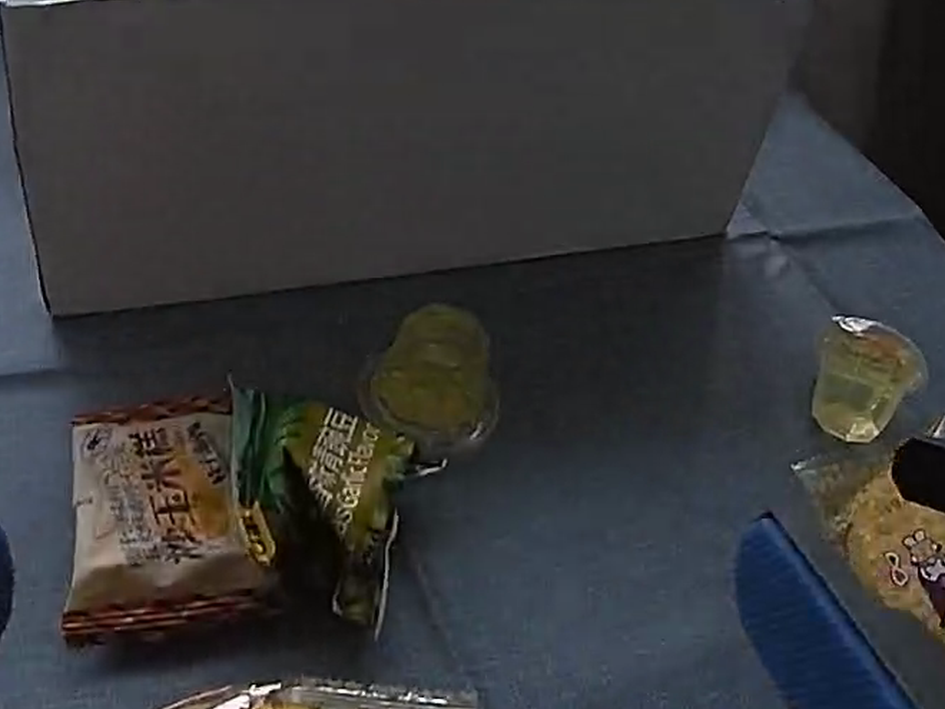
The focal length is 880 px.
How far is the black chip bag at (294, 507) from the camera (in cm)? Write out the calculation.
Real size ≈ 4.2 cm
Endpoints: (236, 497), (395, 526)
Size in pixels = √((395 - 236)² + (526 - 497)²) = 162 px
Depth = focal length × real size / size in pixels = 880 × 4.2 / 162 = 22.8 cm
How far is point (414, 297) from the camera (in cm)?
32.5
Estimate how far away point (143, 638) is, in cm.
20.8
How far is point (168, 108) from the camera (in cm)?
25.4
